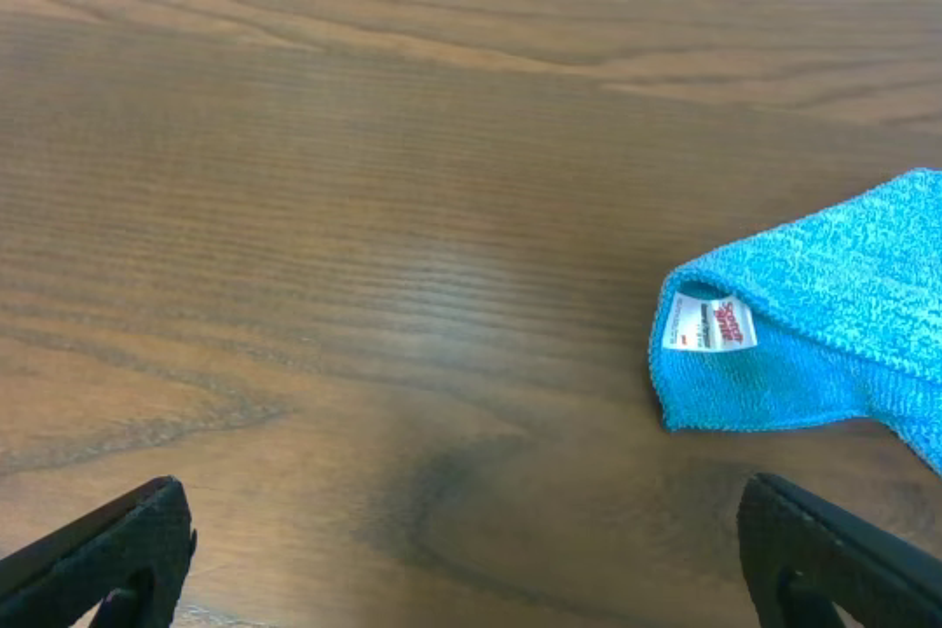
Suppose a sheet of paper hides the photo's left half. Would most of the fuzzy blue top cloth near (876, 285) be hidden?
no
With columns numbered from the left edge, is the column shift that would bring the fuzzy blue top cloth near (876, 285) to the centre negative or positive?
negative
